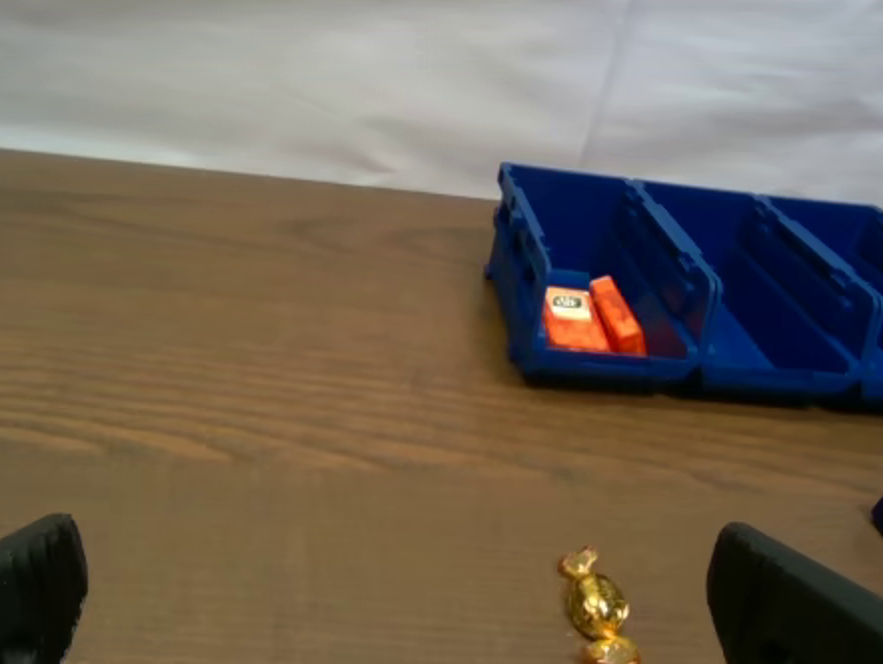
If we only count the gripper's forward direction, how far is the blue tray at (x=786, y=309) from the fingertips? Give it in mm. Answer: 337 millimeters
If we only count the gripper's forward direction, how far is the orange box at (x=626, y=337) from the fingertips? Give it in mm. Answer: 291 millimeters
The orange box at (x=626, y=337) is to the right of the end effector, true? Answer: yep
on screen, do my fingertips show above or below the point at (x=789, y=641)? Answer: above
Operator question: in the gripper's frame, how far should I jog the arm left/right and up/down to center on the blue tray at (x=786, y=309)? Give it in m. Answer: right: 0.266 meters / down: 0.114 meters
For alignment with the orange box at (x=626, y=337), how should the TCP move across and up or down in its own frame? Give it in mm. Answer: right: 142 millimeters / down: 113 millimeters
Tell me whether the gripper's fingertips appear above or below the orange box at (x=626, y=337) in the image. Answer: below
